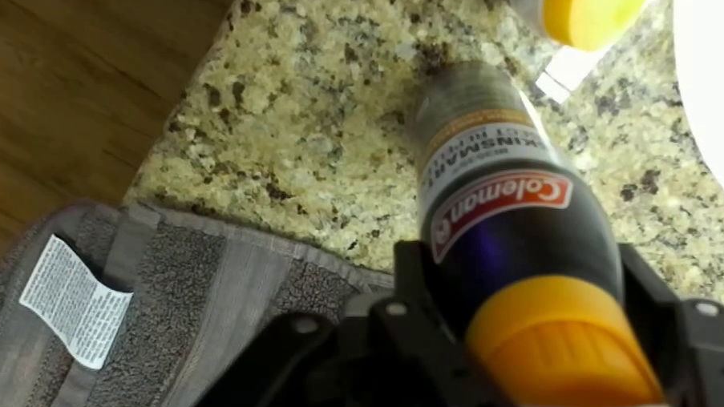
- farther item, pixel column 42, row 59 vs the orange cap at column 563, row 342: Pixel column 42, row 59.
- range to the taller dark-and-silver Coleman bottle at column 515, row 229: 5 in.
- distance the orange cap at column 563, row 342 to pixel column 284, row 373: 2 in.
